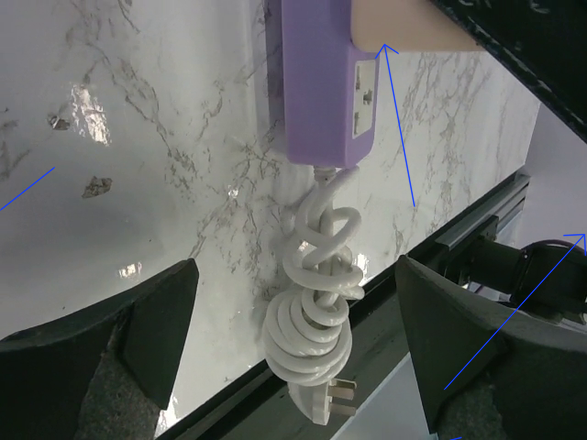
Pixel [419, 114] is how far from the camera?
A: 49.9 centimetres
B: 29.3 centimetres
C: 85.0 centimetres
B
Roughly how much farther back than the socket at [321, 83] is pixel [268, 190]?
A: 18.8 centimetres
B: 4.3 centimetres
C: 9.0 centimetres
B
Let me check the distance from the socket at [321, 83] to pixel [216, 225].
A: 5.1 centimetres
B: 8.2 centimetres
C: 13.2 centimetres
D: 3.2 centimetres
B
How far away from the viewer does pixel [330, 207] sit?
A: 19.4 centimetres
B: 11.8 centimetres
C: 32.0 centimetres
A
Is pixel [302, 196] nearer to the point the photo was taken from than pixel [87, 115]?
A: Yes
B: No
B
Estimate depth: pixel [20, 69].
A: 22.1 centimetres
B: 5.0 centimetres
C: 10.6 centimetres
C
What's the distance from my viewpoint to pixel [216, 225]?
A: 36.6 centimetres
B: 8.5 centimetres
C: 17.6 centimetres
C
